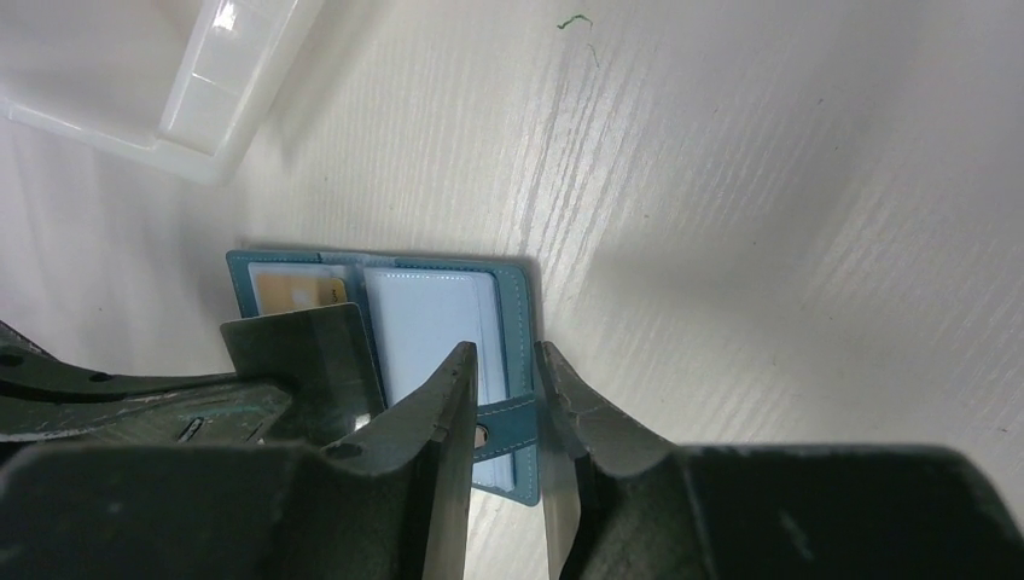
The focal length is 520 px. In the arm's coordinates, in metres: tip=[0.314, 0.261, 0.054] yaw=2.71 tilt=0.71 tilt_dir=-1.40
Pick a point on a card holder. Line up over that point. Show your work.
Card holder: at (435, 302)
Going straight down, the gripper lands at: (561, 301)
Gap right in the picture ≈ -0.050 m
Gap up in the picture ≈ -0.006 m
Picture right, in the arm's axes = (cos(yaw), sin(yaw)) = (cos(2.71), sin(2.71)) = (-0.908, 0.418)
Picture up, in the arm's axes = (-sin(yaw), cos(yaw)) = (-0.418, -0.908)
Move = gap right × picture right + gap up × picture up = -0.050 × (-0.908, 0.418) + (-0.006) × (-0.418, -0.908) = (0.048, -0.015) m
Target = tip + move = (0.314, 0.261) + (0.048, -0.015) = (0.362, 0.246) m
Length of the move = √(0.048² + (-0.015)²) = 0.050 m
Lined up already (within 0.02 m)? 0.050 ≥ 0.02, so no
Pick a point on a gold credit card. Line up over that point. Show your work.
Gold credit card: at (289, 293)
Going straight down, the gripper lands at: (561, 301)
Gap right in the picture ≈ -0.127 m
Gap up in the picture ≈ -0.012 m
Picture right, in the arm's axes = (cos(yaw), sin(yaw)) = (cos(2.71), sin(2.71)) = (-0.908, 0.418)
Picture up, in the arm's axes = (-sin(yaw), cos(yaw)) = (-0.418, -0.908)
Move = gap right × picture right + gap up × picture up = -0.127 × (-0.908, 0.418) + (-0.012) × (-0.418, -0.908) = (0.120, -0.042) m
Target = tip + move = (0.314, 0.261) + (0.120, -0.042) = (0.434, 0.219) m
Length of the move = √(0.120² + (-0.042)²) = 0.127 m
Lined up already (within 0.02 m)? 0.127 ≥ 0.02, so no
